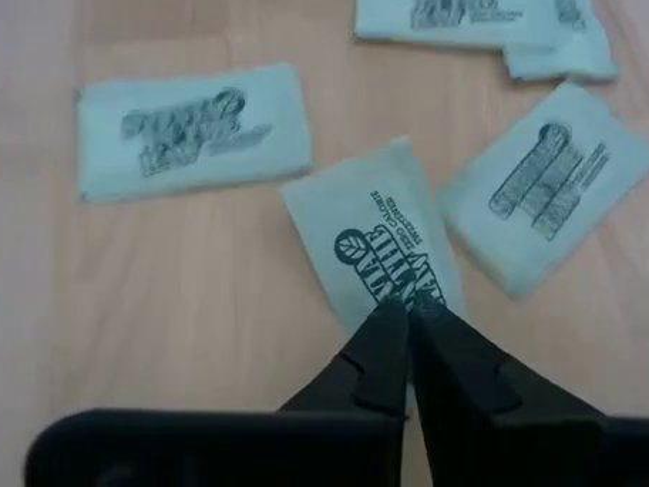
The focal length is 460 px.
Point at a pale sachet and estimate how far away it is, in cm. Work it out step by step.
Position in the image: (533, 194)
Opposite edges: (499, 140), (590, 232)
Apparent size = √((590 - 499)² + (232 - 140)²) = 129 px
Real size ≈ 3.2 cm
Distance = focal length × real size / apparent size = 460 × 3.2 / 129 = 11.4 cm
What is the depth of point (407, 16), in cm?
13.3
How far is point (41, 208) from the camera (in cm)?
11.2
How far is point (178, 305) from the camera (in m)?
0.106
